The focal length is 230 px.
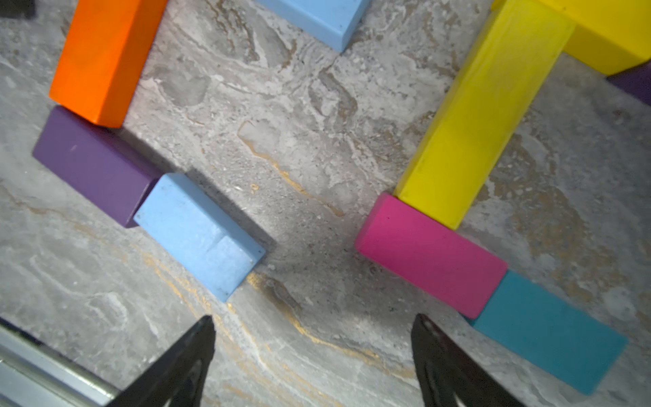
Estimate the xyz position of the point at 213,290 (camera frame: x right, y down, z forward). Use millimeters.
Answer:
(-50, 42, 112)

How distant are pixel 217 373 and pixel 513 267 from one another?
0.553ft

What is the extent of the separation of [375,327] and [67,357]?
18.8 centimetres

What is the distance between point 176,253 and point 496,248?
0.159m

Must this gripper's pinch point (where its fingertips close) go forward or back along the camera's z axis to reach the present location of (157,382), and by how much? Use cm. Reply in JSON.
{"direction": "back", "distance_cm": 3.2}

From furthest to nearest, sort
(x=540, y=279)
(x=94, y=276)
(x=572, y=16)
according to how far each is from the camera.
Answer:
(x=94, y=276) → (x=540, y=279) → (x=572, y=16)

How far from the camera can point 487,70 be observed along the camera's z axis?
0.094 meters

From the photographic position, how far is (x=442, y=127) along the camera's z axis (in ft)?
0.319

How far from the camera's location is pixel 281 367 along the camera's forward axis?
0.423ft

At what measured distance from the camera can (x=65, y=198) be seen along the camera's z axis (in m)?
0.133

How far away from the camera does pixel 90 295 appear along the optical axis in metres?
0.136

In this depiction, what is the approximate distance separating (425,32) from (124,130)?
164mm

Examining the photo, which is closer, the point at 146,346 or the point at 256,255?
the point at 256,255

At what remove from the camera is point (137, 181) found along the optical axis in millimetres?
113

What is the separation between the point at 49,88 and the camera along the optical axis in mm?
129

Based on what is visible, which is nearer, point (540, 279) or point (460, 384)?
point (460, 384)

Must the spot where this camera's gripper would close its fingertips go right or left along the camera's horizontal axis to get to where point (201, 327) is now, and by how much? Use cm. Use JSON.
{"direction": "left", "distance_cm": 4.3}

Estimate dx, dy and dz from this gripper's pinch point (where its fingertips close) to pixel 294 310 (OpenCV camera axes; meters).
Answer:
(-0.012, 0.007, 0.031)

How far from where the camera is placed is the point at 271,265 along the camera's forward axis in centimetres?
12.5

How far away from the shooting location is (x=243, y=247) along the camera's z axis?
0.111 meters

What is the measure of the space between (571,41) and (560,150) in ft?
0.141

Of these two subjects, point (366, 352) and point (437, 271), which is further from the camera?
point (366, 352)

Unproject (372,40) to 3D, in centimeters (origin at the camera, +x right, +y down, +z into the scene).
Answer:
(2.8, -7.2, 11.2)

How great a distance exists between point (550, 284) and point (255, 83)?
176 mm

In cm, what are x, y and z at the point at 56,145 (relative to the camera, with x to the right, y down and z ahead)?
(-13.0, -2.5, 11.5)

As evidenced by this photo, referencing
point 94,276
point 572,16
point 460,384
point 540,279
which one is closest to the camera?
point 460,384

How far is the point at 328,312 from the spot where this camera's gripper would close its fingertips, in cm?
3.1
